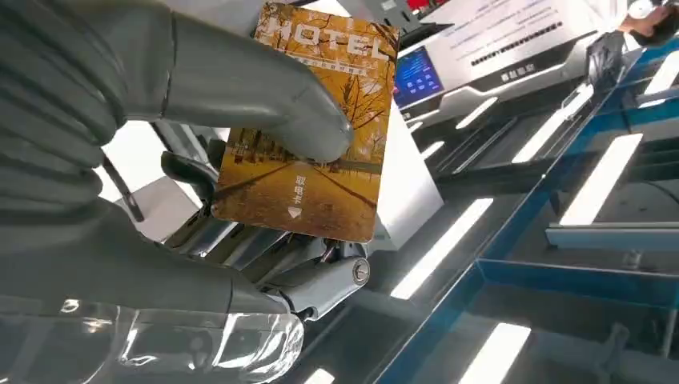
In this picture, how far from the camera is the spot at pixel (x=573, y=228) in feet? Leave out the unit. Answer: 7.6
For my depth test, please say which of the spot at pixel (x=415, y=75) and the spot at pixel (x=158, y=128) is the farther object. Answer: spot at pixel (x=415, y=75)
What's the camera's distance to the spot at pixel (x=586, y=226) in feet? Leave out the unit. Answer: 7.4
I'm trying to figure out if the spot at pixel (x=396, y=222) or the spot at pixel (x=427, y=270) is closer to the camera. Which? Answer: spot at pixel (x=427, y=270)
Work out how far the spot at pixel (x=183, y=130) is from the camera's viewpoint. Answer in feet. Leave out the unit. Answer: 10.2
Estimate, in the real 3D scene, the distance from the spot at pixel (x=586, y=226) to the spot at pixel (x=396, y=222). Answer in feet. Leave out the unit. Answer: 6.2
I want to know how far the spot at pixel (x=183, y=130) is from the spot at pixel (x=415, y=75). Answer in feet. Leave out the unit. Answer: 23.9
